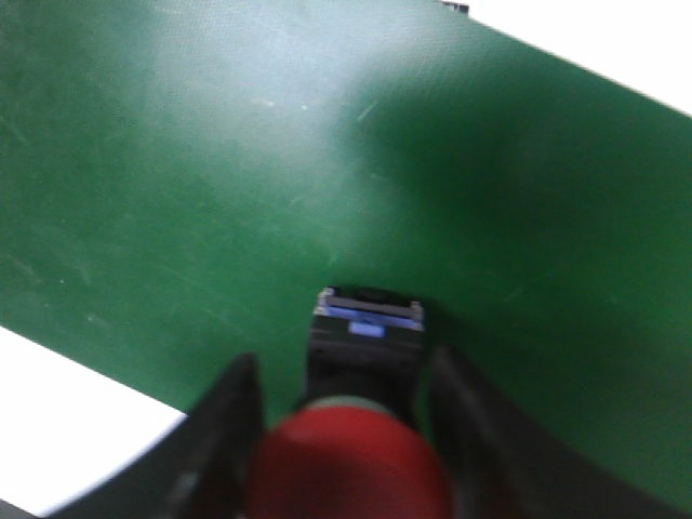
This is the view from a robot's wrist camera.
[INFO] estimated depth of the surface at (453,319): 161 millimetres.
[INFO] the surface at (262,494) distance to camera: 90 millimetres.
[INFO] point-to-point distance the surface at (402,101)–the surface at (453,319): 66 millimetres.
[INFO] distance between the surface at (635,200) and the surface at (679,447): 77 millimetres.
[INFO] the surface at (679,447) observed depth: 161 millimetres.
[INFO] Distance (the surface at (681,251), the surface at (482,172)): 58 millimetres.
